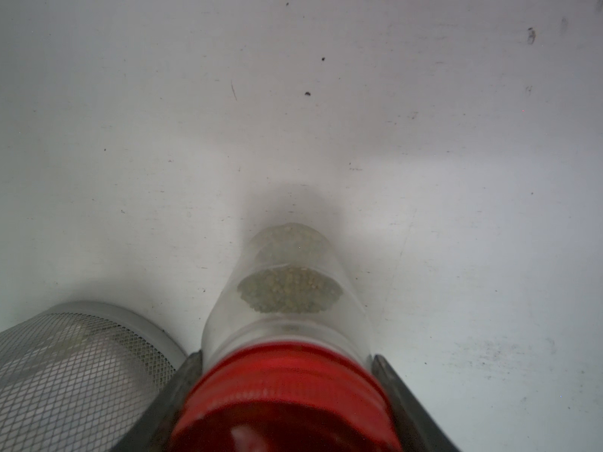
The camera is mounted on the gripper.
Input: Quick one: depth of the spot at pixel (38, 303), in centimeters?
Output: 20.4
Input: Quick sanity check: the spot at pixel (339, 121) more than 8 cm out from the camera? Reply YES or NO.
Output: YES.
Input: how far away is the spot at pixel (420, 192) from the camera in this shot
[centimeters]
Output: 18.1
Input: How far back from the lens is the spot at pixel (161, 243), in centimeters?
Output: 19.1
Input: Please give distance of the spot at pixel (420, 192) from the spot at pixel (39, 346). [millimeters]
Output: 263
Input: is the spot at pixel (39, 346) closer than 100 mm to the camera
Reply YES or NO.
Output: NO.
